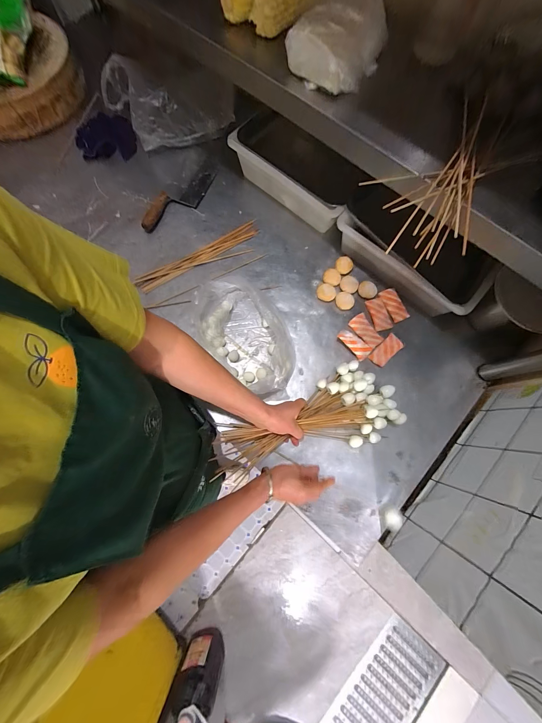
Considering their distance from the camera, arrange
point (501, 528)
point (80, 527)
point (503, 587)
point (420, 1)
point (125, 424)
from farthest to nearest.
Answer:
point (420, 1), point (501, 528), point (503, 587), point (125, 424), point (80, 527)

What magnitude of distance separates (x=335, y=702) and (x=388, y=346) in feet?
4.498

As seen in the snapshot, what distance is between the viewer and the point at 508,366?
50.2 cm

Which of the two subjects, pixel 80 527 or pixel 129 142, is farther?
pixel 129 142

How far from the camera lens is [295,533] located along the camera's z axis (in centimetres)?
109.9

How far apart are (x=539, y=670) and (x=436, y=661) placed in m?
1.229

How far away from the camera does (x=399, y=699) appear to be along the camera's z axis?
967 mm

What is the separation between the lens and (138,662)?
760 millimetres

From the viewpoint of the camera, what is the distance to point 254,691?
37.49 inches

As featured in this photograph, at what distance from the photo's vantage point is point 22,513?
181mm

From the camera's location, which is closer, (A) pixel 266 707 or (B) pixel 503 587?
(B) pixel 503 587

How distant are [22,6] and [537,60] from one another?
33.69 inches

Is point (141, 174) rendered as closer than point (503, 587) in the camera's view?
No

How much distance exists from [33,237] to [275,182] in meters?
0.549

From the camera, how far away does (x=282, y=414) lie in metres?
0.474

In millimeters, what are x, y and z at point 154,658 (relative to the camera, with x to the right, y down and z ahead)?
(-348, 886, 766)

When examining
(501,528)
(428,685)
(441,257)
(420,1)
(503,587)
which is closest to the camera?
(503,587)

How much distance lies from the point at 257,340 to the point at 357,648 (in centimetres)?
128.8

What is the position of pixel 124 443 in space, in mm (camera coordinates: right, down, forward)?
(-148, 83, 259)

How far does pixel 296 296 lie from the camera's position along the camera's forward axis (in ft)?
2.056

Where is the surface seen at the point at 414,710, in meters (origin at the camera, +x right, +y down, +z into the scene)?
(0.542, 1.320, 0.972)

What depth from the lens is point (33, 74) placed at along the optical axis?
1.736 ft

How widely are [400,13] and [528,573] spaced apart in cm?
77.9
